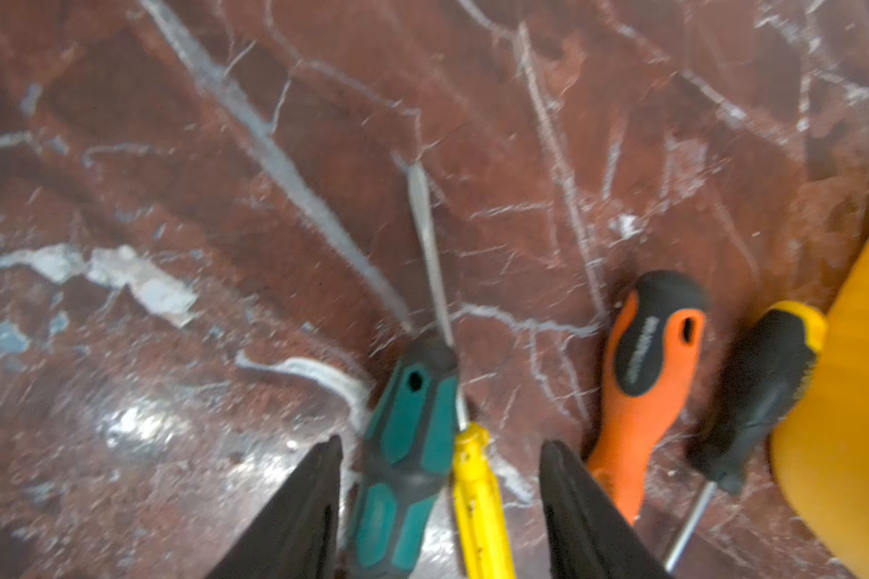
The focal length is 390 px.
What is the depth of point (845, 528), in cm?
16.4
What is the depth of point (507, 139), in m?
0.153
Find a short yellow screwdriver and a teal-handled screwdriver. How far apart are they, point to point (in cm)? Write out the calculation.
Short yellow screwdriver: pixel (484, 540), depth ≈ 13.6 cm
Teal-handled screwdriver: pixel (412, 427), depth ≈ 11.8 cm
Gap in the image plane ≈ 5.1 cm
Depth gap = 13.6 - 11.8 = 1.8 cm
Total distance = sqrt(gap in the image plane^2 + depth gap^2) = sqrt(5.1^2 + 1.8^2) = 5.4 cm
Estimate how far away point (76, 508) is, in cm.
11.6
